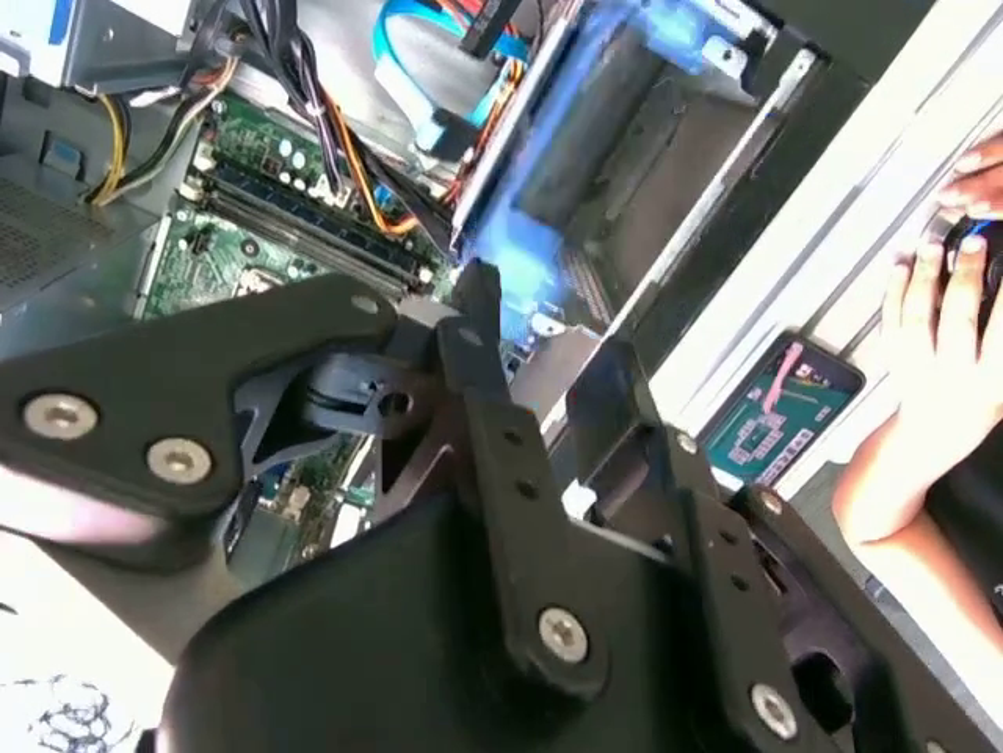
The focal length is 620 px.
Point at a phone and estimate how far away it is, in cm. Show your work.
Position in the image: (800, 388)
Edges: (728, 473), (828, 354)
Size in pixels = √((828 − 728)² + (473 − 354)²) = 155 px
Actual size ≈ 11.8 cm
Depth = focal length × actual size / size in pixels = 620 × 11.8 / 155 = 47.2 cm
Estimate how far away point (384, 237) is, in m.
0.388
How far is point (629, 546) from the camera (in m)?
0.091
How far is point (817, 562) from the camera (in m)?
0.103
